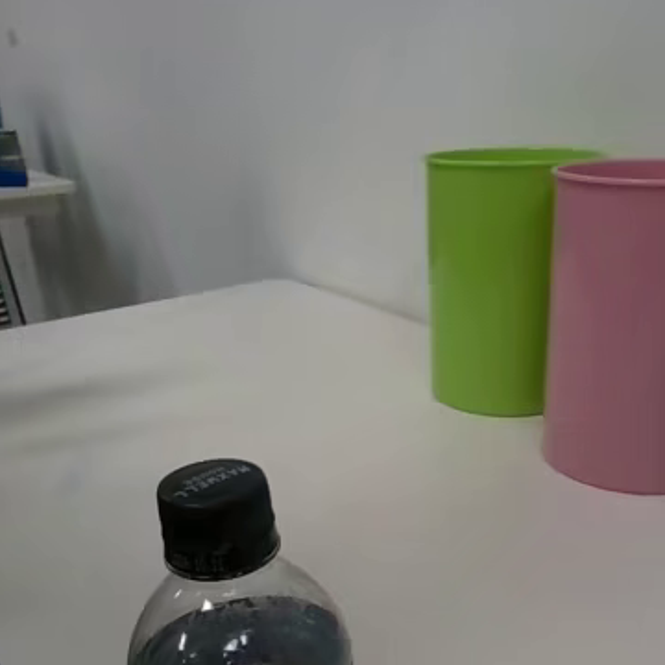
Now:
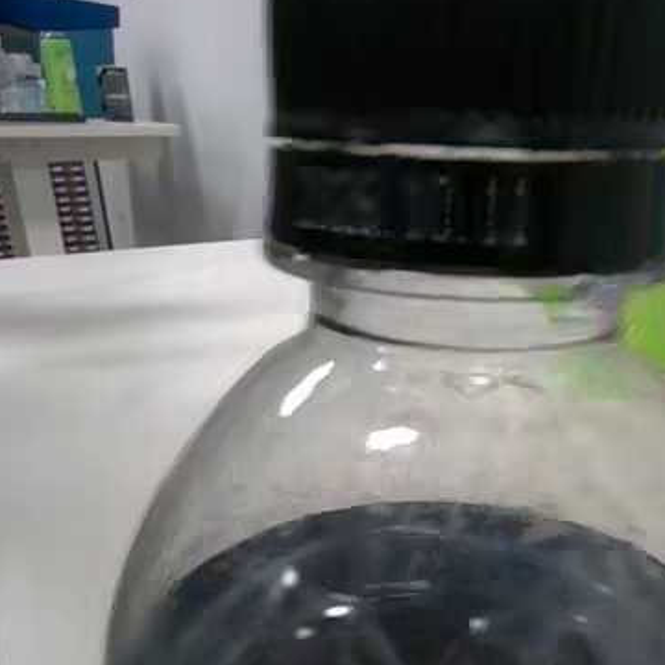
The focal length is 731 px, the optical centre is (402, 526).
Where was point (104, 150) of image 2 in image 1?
[1, 209]
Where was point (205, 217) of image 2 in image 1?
[107, 257]
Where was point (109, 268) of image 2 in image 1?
[29, 347]
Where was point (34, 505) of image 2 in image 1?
[11, 580]
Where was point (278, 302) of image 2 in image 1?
[180, 372]
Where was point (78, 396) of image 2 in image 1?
[26, 483]
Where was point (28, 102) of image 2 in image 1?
out of view
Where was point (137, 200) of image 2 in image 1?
[36, 237]
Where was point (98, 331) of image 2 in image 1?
[31, 417]
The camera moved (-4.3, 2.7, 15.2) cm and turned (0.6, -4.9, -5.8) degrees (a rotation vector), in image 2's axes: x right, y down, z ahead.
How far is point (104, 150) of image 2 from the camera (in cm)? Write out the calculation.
In image 1: (1, 209)
Lens distortion: too large to triangulate
Depth ≈ 143.4 cm
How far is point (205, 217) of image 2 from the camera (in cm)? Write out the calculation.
In image 1: (107, 257)
Lens distortion: small
Without the rotation = (107, 257) rotated by (-0.6, 4.9, 5.8) degrees = (205, 249)
Shift in y = 249 − 217 = 32 px
Pixels from centre = 249 − 526 = -277 px
Depth = (focal length × move down − pixels from centre × move ahead) / shift = (731 × 2.7 − (-277) × 15.2) / 32 = (1973.7 − (-4210.4)) / 32 = 6184.1 / 32 = 193.3 cm
